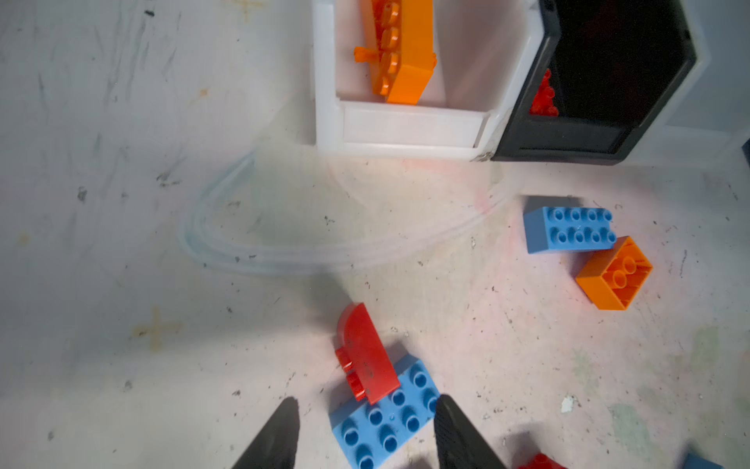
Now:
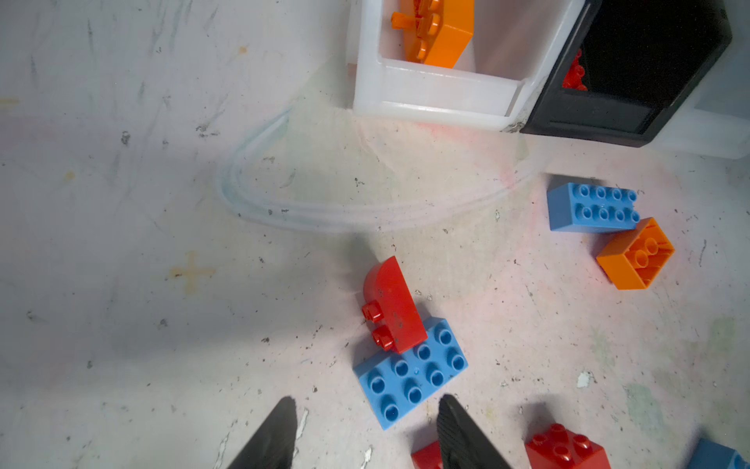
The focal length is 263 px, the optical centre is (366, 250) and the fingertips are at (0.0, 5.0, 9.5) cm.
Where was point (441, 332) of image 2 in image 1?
[416, 374]
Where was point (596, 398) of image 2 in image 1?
[581, 422]
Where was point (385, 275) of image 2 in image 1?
[354, 323]
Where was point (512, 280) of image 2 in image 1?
[490, 308]
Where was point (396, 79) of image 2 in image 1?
[357, 120]
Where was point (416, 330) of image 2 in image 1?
[387, 378]
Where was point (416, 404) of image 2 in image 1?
[391, 453]
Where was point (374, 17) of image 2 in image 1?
[328, 63]
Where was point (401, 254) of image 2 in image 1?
[375, 291]
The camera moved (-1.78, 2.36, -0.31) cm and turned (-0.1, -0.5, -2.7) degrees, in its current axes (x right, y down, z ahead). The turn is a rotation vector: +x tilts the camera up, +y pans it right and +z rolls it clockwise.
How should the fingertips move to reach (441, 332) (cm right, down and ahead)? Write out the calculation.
Match in image 1: (416, 374)
Lens distortion: small
With the camera's turn undone = (416, 374) rotated by (0.1, 0.5, 2.7) degrees = (412, 376)
Disparity in y = 376 − 332 = 44 px
Pixels from centre = 376 − 250 = 126 px
Depth = (focal length × move down − pixels from centre × move ahead) / disparity = (263 × 2.36 − 126 × (-0.31)) / 44 = (620.68 − (-39.06)) / 44 = 659.74 / 44 = 15.0 cm
Right of the camera ≈ 4.3 cm
Down from the camera ≈ 4.3 cm
Offset = (right, down, depth) − fingertips = (4.3, 4.3, 15.0) − (0.0, 5.0, 9.5) = (4.3, -0.7, 5.5) cm
Between the fingers? no
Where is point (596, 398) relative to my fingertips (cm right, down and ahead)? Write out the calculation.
Match in image 1: (581, 422)
Lens distortion: small
With the camera's turn undone = (581, 422) rotated by (0.1, 0.5, 2.7) degrees = (576, 433)
Disparity in y = 433 − 398 = 35 px
Pixels from centre = 433 − 250 = 183 px
Depth = (focal length × move down − pixels from centre × move ahead) / disparity = (263 × 2.36 − 183 × (-0.31)) / 35 = (620.68 − (-56.73)) / 35 = 677.41 / 35 = 19.4 cm
Right of the camera ≈ 17.1 cm
Down from the camera ≈ 10.2 cm
Offset = (right, down, depth) − fingertips = (17.1, 10.2, 19.4) − (0.0, 5.0, 9.5) = (17.1, 5.2, 9.9) cm
Between the fingers? no
